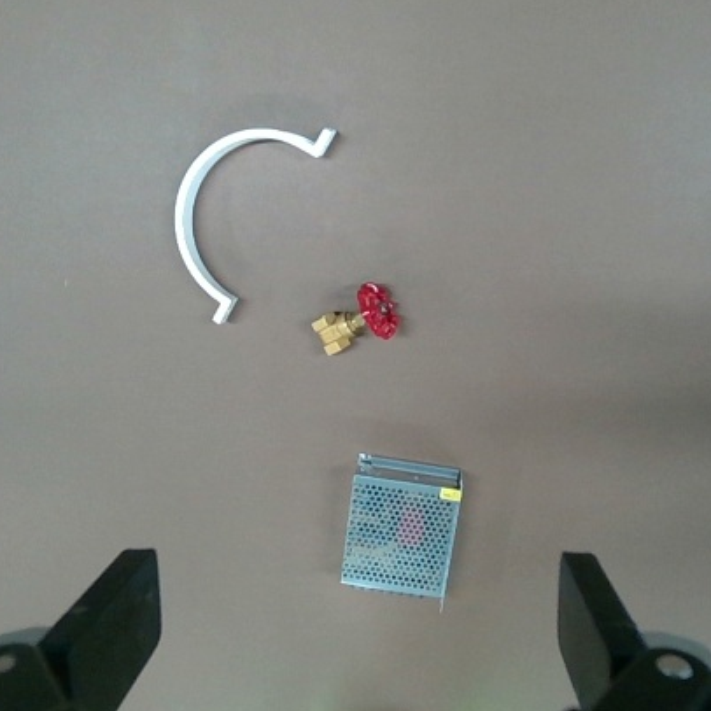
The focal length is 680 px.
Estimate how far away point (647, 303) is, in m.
0.610
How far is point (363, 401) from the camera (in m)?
0.641
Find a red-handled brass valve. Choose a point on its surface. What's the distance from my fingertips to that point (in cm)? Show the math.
Where the fingertips would meet: pixel (358, 589), depth ≈ 16.4 cm
Red-handled brass valve: pixel (335, 326), depth ≈ 60.6 cm
Ahead = object depth - fingertip depth = 60.6 - 16.4 = 44.2 cm
Right of the fingertips ≈ -4.9 cm
Down from the fingertips ≈ -6.8 cm
Total distance = sqrt(ahead^2 + right^2 + down^2) = sqrt(44.2^2 + (-4.9)^2 + (-6.8)^2) = 45.0 cm
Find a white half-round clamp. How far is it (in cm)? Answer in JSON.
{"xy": [191, 184], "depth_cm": 59.4}
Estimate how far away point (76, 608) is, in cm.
12.2
